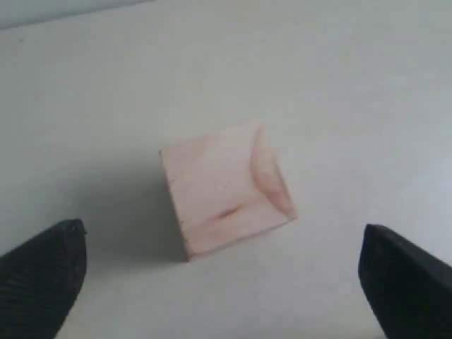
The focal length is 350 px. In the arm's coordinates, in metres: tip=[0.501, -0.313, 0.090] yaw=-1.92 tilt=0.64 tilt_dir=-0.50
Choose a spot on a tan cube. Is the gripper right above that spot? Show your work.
Tan cube: at (228, 188)
Where the gripper would land: (214, 248)
Offset right in the picture ≈ 0.007 m
Offset up in the picture ≈ 0.030 m
Picture right, in the arm's axes = (cos(yaw), sin(yaw)) = (cos(-1.92), sin(-1.92)) = (-0.342, -0.940)
Picture up, in the arm's axes = (-sin(yaw), cos(yaw)) = (0.940, -0.342)
Move = offset right × picture right + offset up × picture up = 0.007 × (-0.342, -0.940) + 0.030 × (0.940, -0.342) = (0.026, -0.017) m
Target = tip + move = (0.501, -0.313) + (0.026, -0.017) = (0.527, -0.330) m
Distance to move = √(0.026² + (-0.017)²) = 0.031 m
Lined up (within 0.02 m)? 0.031 ≥ 0.02, so no
